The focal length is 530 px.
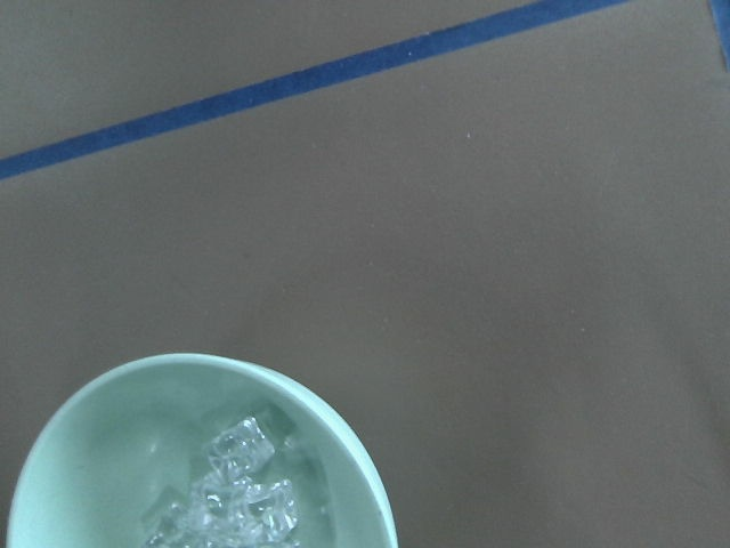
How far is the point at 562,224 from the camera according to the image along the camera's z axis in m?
0.20

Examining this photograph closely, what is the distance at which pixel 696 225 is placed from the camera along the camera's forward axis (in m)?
0.19

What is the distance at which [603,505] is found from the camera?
0.19 m

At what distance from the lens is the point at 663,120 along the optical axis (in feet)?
0.64

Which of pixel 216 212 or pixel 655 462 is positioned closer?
pixel 655 462

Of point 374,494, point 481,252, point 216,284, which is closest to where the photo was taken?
point 374,494

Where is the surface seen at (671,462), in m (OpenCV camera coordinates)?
(0.110, 0.069, 0.189)

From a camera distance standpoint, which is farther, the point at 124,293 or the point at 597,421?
the point at 124,293

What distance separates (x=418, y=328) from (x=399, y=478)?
0.197 feet

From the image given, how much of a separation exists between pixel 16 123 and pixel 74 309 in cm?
9.7

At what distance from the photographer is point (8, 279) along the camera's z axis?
253mm

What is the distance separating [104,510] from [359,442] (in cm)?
10.2

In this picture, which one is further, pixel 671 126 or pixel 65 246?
pixel 65 246

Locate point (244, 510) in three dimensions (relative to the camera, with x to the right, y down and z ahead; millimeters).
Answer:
(-48, 94, 208)

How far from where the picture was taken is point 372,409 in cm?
21.3

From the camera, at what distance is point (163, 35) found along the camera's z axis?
240 mm

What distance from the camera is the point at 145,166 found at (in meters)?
0.24

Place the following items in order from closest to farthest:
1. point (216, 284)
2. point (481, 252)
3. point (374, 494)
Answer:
point (374, 494)
point (481, 252)
point (216, 284)

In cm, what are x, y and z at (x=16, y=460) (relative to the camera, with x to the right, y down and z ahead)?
(-16.6, 8.9, 24.8)

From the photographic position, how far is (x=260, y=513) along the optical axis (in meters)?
0.21

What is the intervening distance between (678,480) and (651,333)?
5.3cm
